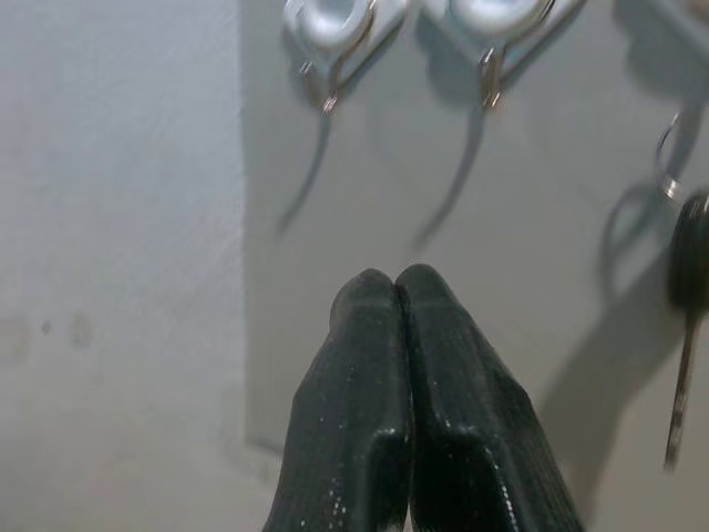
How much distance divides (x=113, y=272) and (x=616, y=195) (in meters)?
0.253

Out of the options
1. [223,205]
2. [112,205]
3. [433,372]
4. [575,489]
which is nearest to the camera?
[433,372]

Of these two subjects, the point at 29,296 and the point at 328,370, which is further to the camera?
the point at 29,296

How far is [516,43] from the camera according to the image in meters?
0.135

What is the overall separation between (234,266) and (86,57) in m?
0.144

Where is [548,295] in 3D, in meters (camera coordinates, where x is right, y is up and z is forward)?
(0.065, -0.012, 0.150)

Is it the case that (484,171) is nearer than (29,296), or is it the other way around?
(484,171)

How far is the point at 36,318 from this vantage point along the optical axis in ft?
0.999

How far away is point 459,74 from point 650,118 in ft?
0.194

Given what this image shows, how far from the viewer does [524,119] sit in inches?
5.73

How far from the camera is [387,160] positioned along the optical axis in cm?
16.9

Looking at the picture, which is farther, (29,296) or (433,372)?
(29,296)

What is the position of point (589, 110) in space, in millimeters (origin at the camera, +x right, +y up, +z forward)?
(72, 46, 136)

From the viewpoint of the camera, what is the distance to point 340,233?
7.22 inches

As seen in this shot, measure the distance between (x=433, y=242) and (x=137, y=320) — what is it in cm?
18.3

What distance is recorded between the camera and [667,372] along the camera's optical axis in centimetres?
13.6

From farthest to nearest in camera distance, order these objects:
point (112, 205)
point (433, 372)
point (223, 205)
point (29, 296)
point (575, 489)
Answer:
point (29, 296) → point (112, 205) → point (223, 205) → point (575, 489) → point (433, 372)

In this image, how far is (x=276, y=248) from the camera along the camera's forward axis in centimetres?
20.2

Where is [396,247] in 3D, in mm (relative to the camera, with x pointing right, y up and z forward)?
(16, 5, 172)

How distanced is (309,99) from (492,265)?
9.7 cm

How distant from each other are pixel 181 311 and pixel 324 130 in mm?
127

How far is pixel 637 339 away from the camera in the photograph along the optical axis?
0.139 meters

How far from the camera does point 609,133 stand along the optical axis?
0.135 m
